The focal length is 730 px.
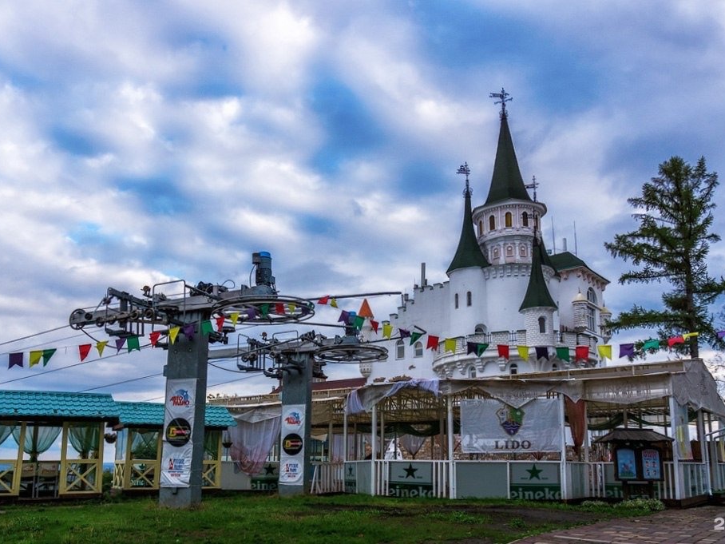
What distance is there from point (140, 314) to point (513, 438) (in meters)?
11.4

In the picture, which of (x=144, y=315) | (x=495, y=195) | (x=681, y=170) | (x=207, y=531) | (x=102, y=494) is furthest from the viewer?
(x=495, y=195)

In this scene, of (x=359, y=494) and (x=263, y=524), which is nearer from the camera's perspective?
(x=263, y=524)

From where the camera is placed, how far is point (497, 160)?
55616 millimetres

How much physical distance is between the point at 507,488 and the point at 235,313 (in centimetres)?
935

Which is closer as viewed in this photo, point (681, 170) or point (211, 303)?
point (211, 303)

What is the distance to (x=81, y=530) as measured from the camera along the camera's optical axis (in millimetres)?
13529

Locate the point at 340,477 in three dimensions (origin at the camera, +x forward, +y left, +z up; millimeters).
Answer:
(26508, 799, -7460)

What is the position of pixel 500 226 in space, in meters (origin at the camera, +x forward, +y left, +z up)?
(52.58, -9.90, 3.27)

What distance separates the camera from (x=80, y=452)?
22.3 metres

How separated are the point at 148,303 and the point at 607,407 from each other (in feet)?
55.6

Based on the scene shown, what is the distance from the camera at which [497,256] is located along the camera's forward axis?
52015 mm

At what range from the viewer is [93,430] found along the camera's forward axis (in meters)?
22.5

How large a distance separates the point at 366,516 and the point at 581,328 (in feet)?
125

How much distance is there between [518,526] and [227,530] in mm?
5558

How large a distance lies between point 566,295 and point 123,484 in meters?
37.8

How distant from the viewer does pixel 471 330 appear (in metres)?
49.7

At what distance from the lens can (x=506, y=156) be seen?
55186 mm

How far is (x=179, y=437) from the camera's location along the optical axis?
18839 millimetres

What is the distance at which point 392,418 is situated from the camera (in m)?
31.1

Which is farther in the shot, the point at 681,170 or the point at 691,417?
the point at 681,170

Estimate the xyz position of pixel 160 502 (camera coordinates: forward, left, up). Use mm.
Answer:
(18834, 5241, -5976)

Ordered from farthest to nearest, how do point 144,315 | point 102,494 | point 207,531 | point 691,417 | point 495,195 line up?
point 495,195
point 691,417
point 102,494
point 144,315
point 207,531
